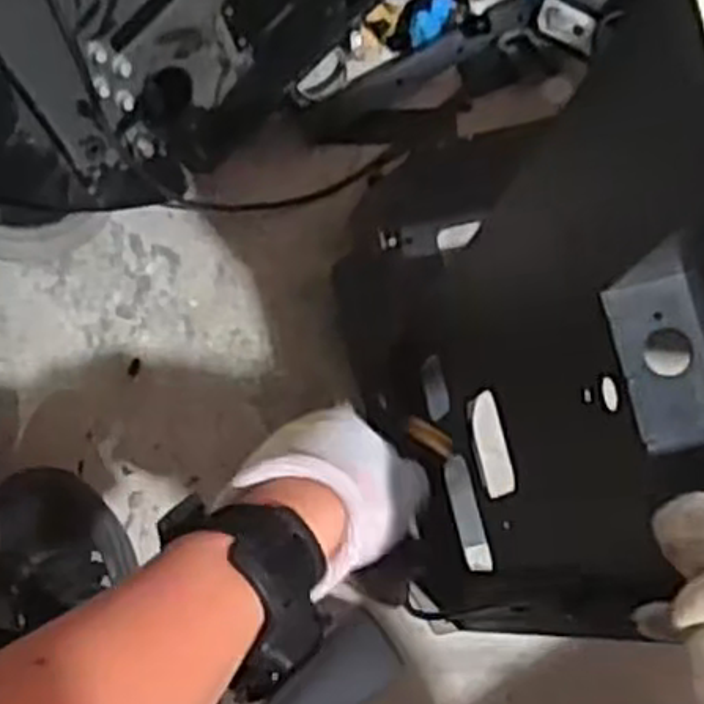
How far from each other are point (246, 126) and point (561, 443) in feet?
1.40

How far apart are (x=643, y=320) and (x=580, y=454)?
0.12 metres

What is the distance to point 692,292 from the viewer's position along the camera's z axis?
459 millimetres

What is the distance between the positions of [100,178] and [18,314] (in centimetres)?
15.0

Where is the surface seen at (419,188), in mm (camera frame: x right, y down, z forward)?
(50, -128, 876)

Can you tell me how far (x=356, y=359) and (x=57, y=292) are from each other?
249 mm

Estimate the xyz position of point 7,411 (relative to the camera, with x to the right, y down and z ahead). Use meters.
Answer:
(-0.273, 0.046, 0.794)

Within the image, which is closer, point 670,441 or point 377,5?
point 670,441

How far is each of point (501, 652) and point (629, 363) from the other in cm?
39.5

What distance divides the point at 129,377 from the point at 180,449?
0.07m

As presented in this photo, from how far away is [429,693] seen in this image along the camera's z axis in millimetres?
763

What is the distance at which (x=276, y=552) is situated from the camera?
0.35m

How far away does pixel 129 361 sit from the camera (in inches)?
32.31

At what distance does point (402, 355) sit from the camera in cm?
82.1

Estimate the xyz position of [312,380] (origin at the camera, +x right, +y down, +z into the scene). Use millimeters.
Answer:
(-33, 24, 832)

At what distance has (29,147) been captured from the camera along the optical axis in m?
0.70

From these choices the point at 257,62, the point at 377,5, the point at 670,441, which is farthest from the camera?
the point at 377,5

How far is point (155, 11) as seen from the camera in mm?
719

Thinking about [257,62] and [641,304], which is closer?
[641,304]

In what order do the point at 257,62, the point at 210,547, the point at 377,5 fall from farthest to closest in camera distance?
the point at 377,5, the point at 257,62, the point at 210,547

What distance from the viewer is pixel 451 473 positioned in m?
0.72

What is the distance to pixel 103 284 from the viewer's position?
0.84 meters

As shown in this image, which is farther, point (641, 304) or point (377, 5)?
point (377, 5)
